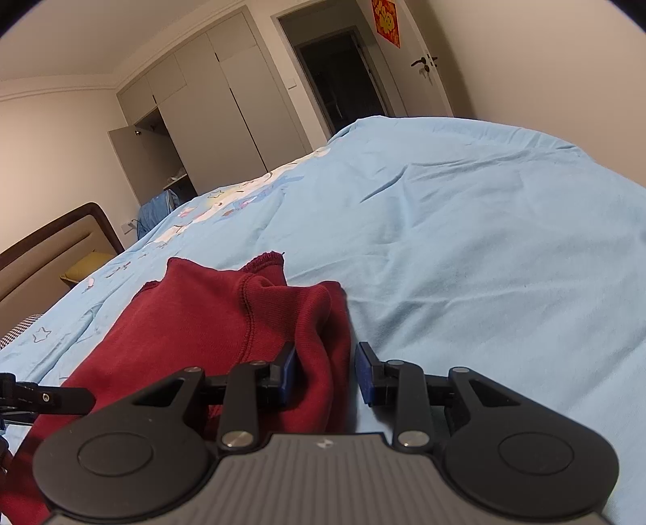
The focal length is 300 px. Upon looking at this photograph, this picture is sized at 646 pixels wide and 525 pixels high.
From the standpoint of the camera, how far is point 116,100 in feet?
7.64

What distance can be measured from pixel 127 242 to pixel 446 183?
2.94 metres

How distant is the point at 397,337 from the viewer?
5.51 inches

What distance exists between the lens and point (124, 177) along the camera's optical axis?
2429mm

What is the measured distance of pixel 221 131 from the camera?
8.468ft

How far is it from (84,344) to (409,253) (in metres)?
0.52

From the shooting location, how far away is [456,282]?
0.15 m

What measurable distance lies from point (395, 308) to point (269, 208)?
436mm

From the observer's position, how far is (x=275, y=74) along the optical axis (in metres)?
2.31

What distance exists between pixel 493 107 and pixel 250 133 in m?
2.16

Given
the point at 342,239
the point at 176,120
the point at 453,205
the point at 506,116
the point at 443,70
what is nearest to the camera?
the point at 453,205

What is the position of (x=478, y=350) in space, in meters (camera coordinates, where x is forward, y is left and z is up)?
(0.112, -0.063, -0.030)

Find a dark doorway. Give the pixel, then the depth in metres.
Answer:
(339,76), 3.542 metres

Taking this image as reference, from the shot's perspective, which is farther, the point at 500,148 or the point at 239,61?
the point at 239,61

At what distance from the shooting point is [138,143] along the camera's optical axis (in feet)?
8.66

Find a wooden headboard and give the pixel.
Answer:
(60,238)

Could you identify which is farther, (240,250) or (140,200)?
(140,200)

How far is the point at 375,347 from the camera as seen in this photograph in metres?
0.14

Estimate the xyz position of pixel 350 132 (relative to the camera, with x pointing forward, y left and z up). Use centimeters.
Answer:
(123.9, -10.3, 66.4)
